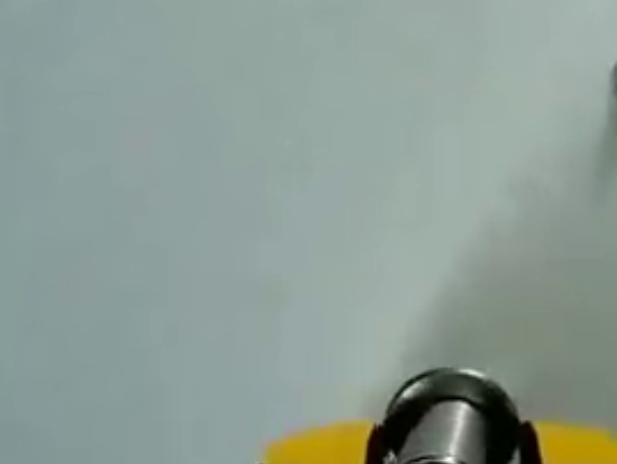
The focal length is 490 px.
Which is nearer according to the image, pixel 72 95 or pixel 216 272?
pixel 216 272

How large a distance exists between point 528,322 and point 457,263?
0.094 feet

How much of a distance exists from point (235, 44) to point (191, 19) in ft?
0.10

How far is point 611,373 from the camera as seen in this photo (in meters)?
0.12

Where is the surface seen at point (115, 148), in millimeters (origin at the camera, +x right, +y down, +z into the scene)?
(-86, -34, 199)

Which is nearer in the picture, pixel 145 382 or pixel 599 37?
pixel 599 37

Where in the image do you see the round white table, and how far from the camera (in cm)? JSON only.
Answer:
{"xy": [253, 63], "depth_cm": 18.1}

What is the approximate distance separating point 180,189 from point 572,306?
14.4 cm

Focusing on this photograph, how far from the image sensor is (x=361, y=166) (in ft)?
0.52

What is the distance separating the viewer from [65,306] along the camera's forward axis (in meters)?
0.20

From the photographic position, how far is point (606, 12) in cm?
13.7

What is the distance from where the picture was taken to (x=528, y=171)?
140 millimetres

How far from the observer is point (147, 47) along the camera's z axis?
8.02 inches

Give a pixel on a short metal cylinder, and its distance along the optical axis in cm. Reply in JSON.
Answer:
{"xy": [443, 442], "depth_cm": 9.0}

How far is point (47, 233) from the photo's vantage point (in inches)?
8.16

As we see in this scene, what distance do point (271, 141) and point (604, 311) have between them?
125 mm

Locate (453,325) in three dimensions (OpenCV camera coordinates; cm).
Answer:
(4.3, 2.9, 14.1)

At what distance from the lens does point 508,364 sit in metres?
0.13

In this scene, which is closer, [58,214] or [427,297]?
[427,297]
